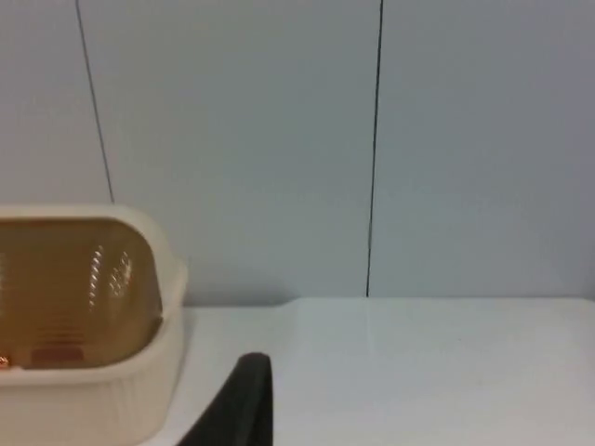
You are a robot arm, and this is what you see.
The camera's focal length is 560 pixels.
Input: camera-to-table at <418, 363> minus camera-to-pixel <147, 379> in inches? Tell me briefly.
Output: Something like 6.1 inches.
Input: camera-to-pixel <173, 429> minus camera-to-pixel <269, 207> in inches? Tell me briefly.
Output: Something like -6.6 inches.
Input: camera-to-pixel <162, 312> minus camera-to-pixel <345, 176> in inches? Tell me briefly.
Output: Something like -5.9 inches.
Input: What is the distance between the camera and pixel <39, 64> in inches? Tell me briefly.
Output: Around 29.7 inches.
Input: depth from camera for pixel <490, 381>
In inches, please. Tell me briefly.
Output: 29.5 inches from the camera.
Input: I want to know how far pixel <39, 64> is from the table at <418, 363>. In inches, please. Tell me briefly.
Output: Looks like 25.5 inches.
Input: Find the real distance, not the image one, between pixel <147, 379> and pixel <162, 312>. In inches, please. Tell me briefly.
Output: 3.1 inches
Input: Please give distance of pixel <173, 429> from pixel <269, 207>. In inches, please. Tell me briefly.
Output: About 13.4 inches, straight-line.
